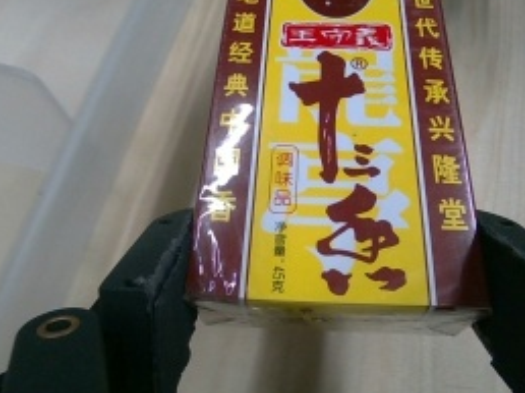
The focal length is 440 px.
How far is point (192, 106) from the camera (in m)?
0.184
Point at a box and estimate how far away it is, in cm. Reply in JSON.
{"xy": [334, 243], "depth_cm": 8.1}
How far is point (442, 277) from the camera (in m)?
0.078
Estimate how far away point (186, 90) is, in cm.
18.7
